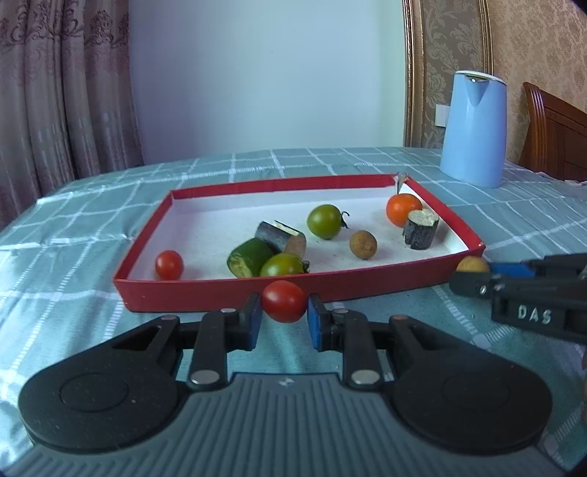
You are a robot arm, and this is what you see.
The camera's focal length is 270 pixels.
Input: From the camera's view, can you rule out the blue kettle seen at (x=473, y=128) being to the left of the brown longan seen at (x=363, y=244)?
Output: yes
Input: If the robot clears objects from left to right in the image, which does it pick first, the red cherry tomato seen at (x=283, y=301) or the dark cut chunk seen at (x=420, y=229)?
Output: the red cherry tomato
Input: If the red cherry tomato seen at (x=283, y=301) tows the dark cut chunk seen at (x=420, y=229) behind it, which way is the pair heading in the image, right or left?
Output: left
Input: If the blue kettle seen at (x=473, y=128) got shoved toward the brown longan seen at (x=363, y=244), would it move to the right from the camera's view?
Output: no
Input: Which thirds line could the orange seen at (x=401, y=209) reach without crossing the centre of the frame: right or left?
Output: right
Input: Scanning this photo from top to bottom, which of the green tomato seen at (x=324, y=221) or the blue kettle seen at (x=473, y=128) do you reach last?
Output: the green tomato
